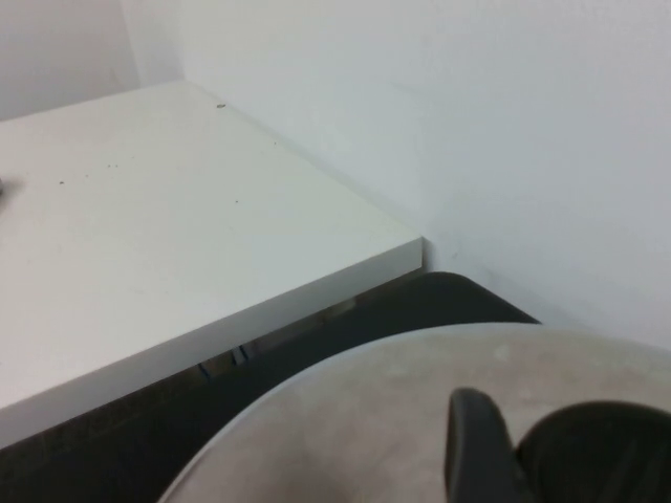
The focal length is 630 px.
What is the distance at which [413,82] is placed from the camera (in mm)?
500

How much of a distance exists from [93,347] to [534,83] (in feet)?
1.153

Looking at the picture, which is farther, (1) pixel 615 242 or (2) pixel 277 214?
(2) pixel 277 214

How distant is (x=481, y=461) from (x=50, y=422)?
16.38 inches

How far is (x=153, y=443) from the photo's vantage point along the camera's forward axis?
0.383 m

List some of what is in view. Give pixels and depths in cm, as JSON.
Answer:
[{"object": "white table", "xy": [158, 241], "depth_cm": 58.4}]

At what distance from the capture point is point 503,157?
44.3cm

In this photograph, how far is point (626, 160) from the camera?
362 millimetres

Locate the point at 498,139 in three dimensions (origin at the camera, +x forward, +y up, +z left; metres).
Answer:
(0.442, 0.087, -0.114)

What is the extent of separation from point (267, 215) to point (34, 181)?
284 millimetres

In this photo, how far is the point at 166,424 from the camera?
1.296 feet

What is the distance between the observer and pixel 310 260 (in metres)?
0.550

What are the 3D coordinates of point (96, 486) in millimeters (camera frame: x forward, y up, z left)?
(358, -124, 132)

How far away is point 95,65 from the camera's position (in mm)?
1097

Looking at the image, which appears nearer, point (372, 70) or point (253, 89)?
point (372, 70)

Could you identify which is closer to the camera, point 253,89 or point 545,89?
point 545,89

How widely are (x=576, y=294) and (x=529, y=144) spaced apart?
0.352 feet

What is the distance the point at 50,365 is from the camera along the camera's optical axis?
45.1cm
